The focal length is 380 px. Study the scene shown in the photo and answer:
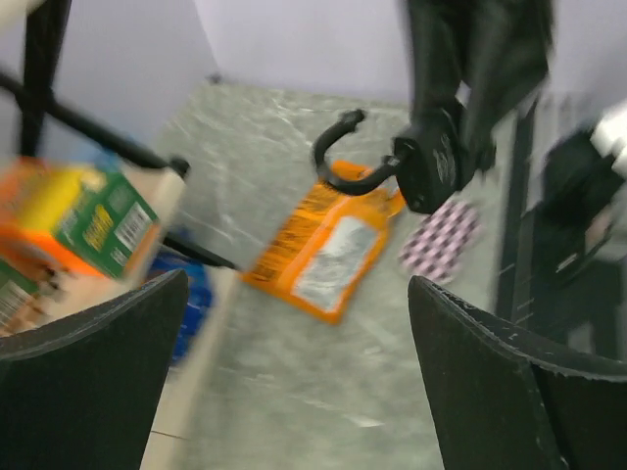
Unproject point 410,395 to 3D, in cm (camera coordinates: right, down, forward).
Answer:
(12.0, 19.2, 46.5)

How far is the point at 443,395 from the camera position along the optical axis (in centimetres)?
10.7

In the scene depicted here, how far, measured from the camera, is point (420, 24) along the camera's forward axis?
0.782 feet

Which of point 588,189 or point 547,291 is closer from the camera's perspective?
point 588,189

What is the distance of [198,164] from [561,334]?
0.67 metres

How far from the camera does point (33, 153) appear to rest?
1.355ft

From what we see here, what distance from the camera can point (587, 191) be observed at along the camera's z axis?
46.2 centimetres

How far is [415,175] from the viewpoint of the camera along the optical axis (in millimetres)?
226

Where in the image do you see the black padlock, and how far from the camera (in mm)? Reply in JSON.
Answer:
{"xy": [431, 166], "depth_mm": 217}

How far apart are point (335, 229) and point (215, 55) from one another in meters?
0.61

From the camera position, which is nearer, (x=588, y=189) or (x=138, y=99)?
(x=588, y=189)

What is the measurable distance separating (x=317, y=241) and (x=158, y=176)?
25.1cm

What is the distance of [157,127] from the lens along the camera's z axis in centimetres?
84.2

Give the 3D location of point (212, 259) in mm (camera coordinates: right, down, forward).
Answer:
(-148, 33, 567)

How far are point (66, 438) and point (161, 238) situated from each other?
322 millimetres

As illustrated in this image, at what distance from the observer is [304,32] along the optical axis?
2.593 ft

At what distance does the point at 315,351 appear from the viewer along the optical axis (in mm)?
512

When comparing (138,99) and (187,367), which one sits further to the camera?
(138,99)
